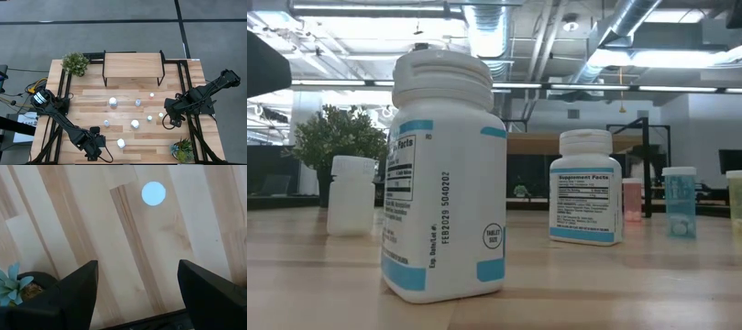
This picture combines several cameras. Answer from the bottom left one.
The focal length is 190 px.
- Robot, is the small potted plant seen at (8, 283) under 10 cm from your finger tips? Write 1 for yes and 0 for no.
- 0
